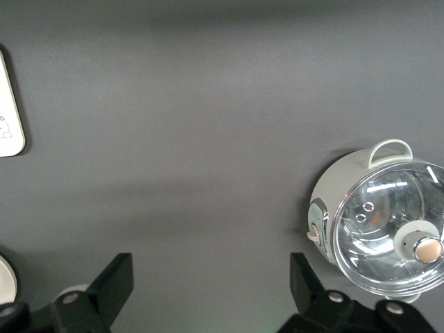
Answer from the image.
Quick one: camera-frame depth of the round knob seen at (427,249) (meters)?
0.397 meters
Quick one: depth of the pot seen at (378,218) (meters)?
0.510 meters
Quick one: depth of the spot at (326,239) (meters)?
0.455 meters
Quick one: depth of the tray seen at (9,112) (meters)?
0.523 meters
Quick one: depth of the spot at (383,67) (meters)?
0.509 meters
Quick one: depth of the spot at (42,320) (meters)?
0.102 meters
